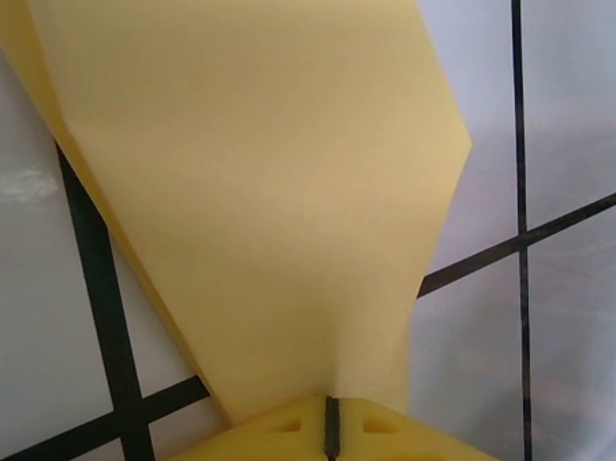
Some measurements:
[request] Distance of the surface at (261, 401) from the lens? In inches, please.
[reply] 3.4in.
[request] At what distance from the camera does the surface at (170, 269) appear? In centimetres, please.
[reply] Looks like 7.3cm.
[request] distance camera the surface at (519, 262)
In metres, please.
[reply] Its depth is about 0.133m.
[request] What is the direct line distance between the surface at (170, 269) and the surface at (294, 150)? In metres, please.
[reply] It comes to 0.026m.
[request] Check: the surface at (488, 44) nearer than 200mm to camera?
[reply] Yes
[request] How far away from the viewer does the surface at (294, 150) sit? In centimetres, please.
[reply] Roughly 8.3cm.
